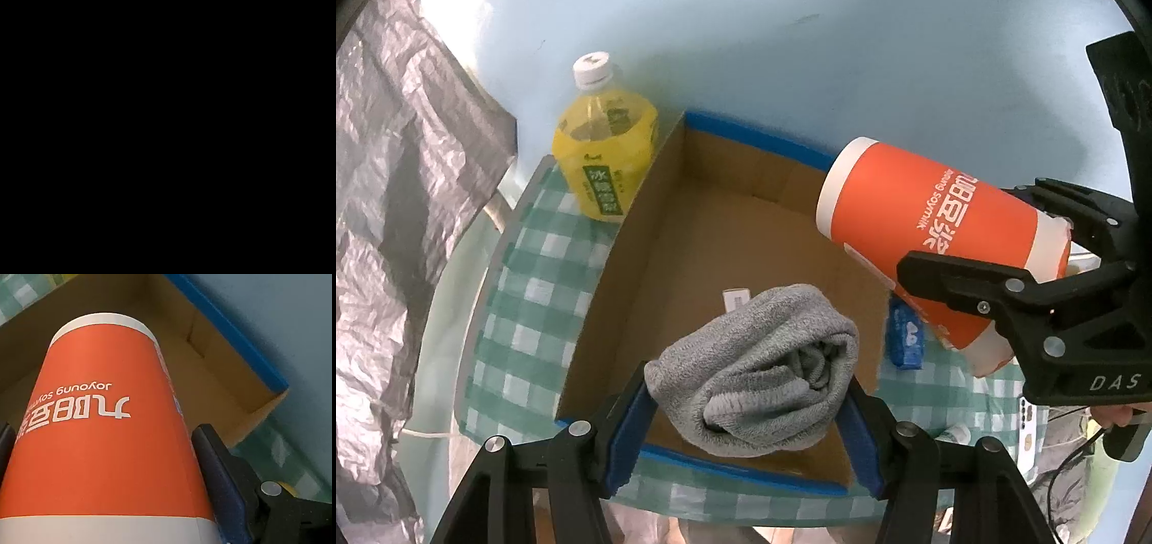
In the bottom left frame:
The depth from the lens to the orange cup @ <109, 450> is 0.083 m.
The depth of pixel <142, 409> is 0.099 m.
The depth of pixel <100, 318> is 0.130 m.
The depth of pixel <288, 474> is 0.359 m.
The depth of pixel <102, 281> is 0.316 m.
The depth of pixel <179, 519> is 0.078 m.
